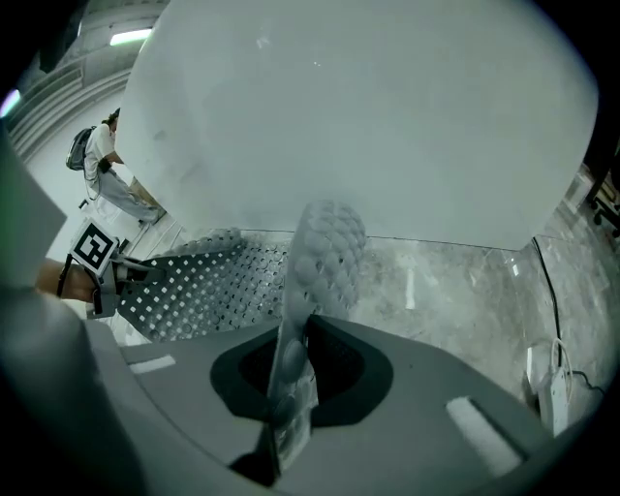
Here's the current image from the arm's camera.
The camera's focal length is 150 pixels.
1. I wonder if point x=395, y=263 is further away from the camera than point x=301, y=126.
yes
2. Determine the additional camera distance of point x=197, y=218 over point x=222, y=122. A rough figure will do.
13 inches
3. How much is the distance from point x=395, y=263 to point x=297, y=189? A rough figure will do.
10 inches
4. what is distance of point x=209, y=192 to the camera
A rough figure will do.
15 inches
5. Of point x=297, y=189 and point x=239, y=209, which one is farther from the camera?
point x=239, y=209
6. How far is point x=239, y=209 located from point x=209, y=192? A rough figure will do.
5 inches
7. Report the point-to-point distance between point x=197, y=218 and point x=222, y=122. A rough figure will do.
19 inches
